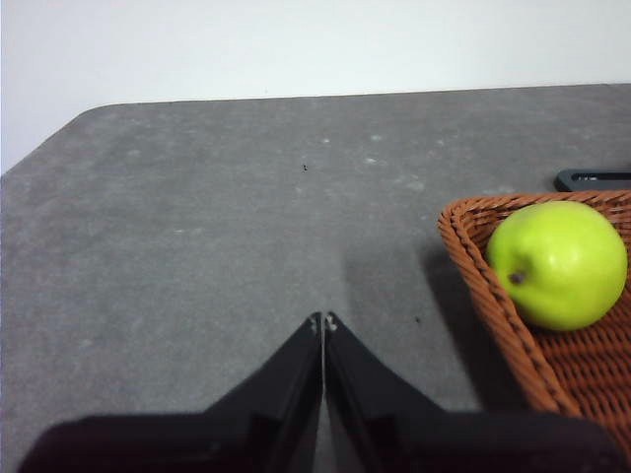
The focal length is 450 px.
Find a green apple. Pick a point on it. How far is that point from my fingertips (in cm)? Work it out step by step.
Where the fingertips would meet: at (322, 327), depth ≈ 13.3 cm
Green apple: at (559, 262), depth ≈ 23.0 cm
Forward = object depth − fingertip depth = 23.0 − 13.3 = 9.7 cm
Right of the fingertips ≈ 12.1 cm
Down from the fingertips ≈ -1.4 cm
Straight-line distance = √(forward² + right² + down²) = √(9.7² + 12.1² + (-1.4)²) = 15.6 cm
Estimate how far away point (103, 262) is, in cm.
36.1
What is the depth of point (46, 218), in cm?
42.5
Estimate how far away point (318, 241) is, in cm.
37.9
